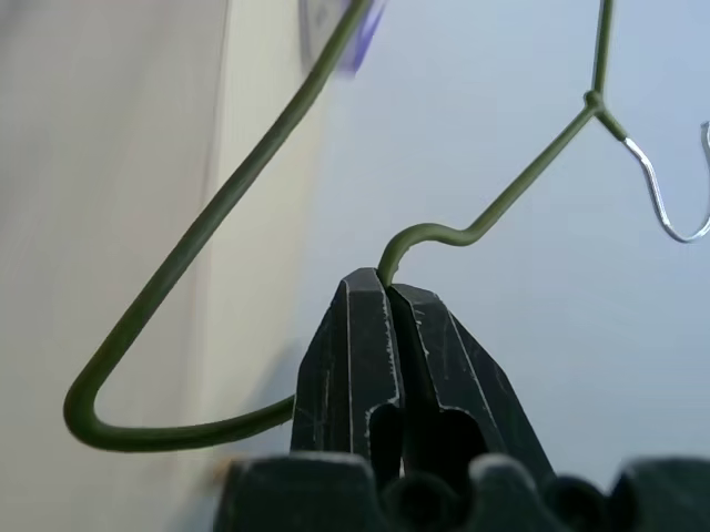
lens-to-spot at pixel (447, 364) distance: 0.066 metres
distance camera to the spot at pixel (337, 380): 0.063 metres
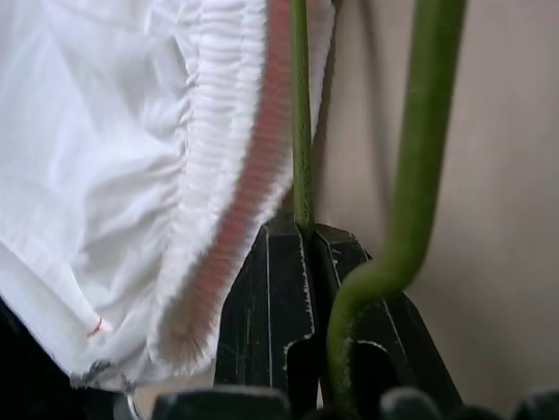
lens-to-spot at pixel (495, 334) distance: 0.093 metres
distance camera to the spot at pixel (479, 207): 0.092 metres
